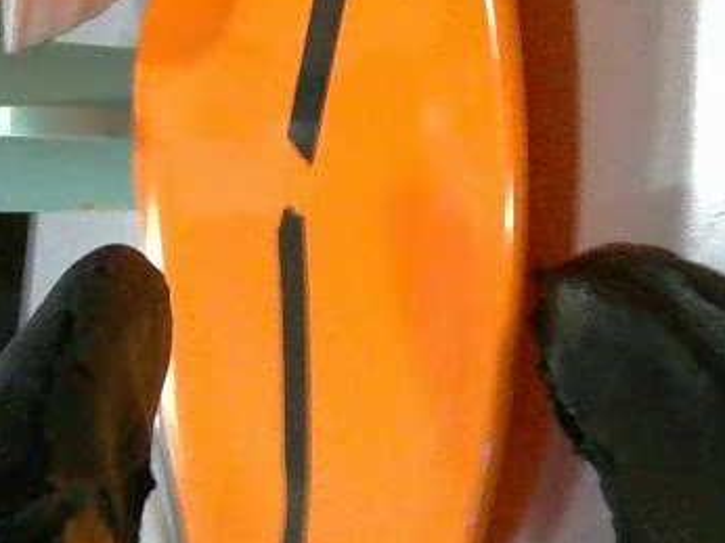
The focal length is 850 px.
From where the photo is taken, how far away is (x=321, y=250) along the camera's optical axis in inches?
7.07

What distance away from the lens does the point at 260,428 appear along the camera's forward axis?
0.213 metres

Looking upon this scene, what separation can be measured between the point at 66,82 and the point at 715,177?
300 millimetres

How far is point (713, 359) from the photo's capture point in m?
0.073

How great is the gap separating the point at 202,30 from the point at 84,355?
0.198 metres

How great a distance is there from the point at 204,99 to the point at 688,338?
209 millimetres

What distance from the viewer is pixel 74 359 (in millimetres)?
77

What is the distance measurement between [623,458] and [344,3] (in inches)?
4.40

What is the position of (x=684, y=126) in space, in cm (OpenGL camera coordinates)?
(3.5, 1.6, -9.4)

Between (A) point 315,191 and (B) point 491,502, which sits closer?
(B) point 491,502

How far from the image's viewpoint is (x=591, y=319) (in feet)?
0.289

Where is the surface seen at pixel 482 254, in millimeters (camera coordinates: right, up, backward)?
(15, 2, -109)

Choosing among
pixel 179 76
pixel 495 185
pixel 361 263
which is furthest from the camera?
pixel 179 76

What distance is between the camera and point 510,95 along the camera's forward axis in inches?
4.09

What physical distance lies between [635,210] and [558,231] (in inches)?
0.44

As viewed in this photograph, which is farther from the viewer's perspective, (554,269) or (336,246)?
(336,246)

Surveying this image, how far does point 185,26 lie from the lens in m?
0.267

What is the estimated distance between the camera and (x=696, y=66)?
9.2 centimetres

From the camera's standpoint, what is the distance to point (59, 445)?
0.222 ft

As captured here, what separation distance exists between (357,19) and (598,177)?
2.88 inches

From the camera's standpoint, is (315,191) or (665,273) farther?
(315,191)

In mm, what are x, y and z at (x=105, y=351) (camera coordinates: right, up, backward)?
(-25, -8, -81)

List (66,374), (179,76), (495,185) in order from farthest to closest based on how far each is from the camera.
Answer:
(179,76), (495,185), (66,374)
